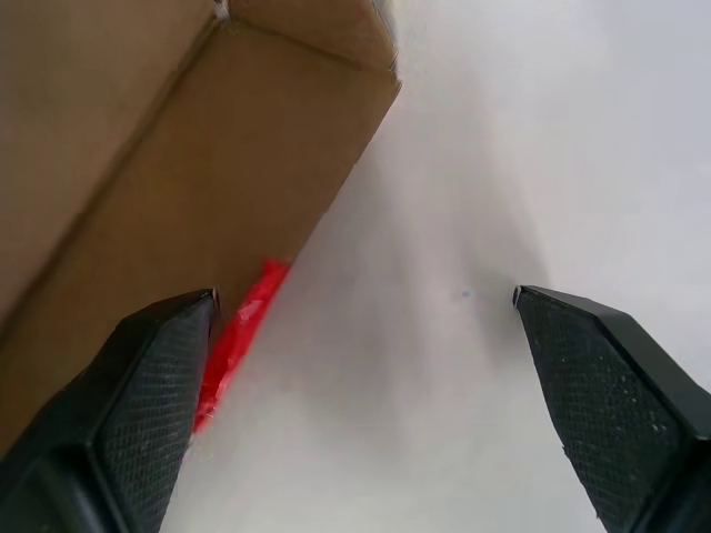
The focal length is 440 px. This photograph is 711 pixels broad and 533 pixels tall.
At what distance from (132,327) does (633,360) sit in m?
0.078

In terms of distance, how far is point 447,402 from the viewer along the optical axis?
0.102m

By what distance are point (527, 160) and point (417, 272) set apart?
4.1 cm

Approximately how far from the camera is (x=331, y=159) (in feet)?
0.370

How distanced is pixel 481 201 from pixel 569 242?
0.024 metres

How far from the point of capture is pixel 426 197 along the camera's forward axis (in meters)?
0.113

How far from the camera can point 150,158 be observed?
12.4 cm

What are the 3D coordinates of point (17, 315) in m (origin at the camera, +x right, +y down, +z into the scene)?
(-0.090, 0.014, 0.118)

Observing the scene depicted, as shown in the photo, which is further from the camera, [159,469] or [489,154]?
[489,154]

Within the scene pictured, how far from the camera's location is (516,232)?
0.109 meters

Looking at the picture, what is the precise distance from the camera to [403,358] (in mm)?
106

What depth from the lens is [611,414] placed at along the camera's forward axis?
6.7 cm

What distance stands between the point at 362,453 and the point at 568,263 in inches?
2.65

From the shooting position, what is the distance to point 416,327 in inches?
4.21

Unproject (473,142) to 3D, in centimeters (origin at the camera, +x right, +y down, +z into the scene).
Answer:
(3.3, -3.2, 11.4)

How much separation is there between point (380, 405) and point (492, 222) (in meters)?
0.053

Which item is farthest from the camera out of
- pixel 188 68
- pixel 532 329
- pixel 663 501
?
pixel 188 68

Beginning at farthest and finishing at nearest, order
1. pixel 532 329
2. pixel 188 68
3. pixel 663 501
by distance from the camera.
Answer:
pixel 188 68, pixel 532 329, pixel 663 501

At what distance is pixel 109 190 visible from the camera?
4.87 inches

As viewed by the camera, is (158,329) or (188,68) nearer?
(158,329)

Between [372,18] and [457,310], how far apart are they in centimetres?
7.1

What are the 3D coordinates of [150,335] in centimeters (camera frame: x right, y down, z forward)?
(-3.1, 1.1, 6.9)
